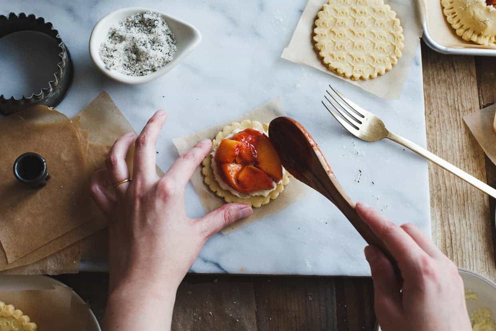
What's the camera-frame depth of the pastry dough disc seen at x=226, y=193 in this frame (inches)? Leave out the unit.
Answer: 24.7
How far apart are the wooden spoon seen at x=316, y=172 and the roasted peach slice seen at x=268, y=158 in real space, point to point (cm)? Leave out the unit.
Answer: 5.7
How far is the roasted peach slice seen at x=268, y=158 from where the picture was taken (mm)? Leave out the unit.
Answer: 612
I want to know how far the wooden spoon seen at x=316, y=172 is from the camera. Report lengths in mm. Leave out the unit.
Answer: 574
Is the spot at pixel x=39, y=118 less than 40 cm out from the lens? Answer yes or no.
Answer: No
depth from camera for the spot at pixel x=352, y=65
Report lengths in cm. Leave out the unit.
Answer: 66.0
